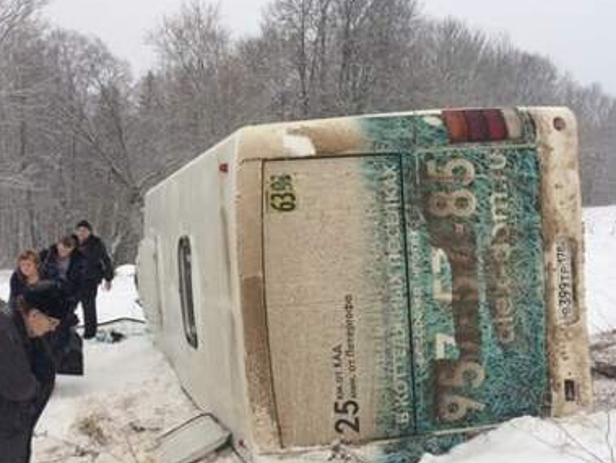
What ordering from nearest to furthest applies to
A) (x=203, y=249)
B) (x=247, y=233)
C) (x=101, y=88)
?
(x=247, y=233), (x=203, y=249), (x=101, y=88)

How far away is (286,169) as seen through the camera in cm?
413

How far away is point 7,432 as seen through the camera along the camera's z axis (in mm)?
3866

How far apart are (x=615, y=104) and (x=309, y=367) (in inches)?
2972

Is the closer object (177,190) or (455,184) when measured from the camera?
(455,184)

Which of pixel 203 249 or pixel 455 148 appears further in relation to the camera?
pixel 203 249

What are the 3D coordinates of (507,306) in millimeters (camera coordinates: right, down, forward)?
(1105, 414, 4309)

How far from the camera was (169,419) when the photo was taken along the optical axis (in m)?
6.42

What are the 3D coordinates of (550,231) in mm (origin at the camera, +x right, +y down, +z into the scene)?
(1348, 2, 4371)

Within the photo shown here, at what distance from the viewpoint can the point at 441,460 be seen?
4062 millimetres

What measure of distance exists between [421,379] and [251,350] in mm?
942

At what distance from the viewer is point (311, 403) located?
4151 millimetres

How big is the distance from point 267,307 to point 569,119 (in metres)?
2.01

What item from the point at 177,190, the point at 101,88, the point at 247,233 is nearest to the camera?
the point at 247,233

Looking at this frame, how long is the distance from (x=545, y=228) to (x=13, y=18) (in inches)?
753

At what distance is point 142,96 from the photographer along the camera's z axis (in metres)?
37.1

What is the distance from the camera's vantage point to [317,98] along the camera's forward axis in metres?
39.1

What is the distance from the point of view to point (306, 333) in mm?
4139

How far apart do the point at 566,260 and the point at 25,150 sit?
38873 millimetres

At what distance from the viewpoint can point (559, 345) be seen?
14.3 ft

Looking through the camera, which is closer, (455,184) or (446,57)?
(455,184)

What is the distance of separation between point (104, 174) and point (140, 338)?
27.9 metres

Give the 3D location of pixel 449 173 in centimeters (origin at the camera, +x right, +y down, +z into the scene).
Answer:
(76, -31, 427)
